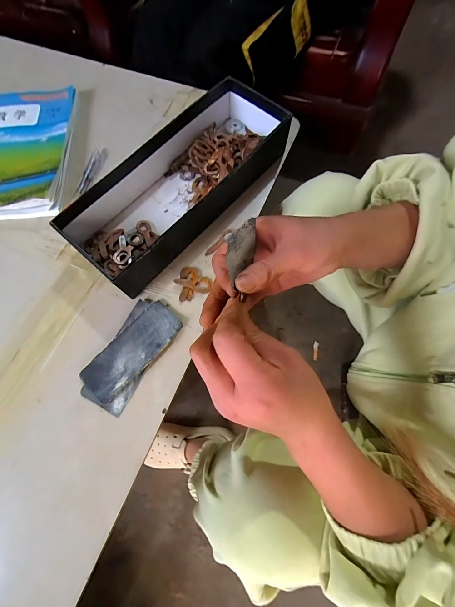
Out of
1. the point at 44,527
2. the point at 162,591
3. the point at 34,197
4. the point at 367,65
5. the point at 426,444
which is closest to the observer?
the point at 426,444

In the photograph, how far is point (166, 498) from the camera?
2.197 ft

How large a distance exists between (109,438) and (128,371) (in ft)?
0.258

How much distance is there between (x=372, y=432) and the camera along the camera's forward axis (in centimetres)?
34.5

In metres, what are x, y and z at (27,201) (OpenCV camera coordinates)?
(-0.291, -0.149, 0.383)

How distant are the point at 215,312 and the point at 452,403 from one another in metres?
0.256

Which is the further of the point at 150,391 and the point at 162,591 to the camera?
the point at 162,591

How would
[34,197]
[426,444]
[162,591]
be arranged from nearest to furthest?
[426,444], [34,197], [162,591]

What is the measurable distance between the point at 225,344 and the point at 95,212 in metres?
0.324

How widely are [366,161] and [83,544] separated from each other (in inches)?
47.40

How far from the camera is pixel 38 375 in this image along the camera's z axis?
332 mm

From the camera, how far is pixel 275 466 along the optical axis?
281mm

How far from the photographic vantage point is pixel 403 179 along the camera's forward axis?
29.3 centimetres

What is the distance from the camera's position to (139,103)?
18.92 inches

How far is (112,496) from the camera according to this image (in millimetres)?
292

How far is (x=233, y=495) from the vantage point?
0.266m

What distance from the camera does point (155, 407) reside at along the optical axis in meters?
0.322

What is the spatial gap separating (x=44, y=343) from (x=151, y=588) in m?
0.669

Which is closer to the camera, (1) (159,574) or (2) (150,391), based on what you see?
(2) (150,391)

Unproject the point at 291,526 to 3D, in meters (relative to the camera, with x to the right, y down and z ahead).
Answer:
(0.059, 0.206, 0.242)

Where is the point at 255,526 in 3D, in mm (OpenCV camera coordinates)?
(26, 206, 242)

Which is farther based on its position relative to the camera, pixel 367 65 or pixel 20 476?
pixel 367 65

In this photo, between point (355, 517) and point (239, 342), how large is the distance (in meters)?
0.186
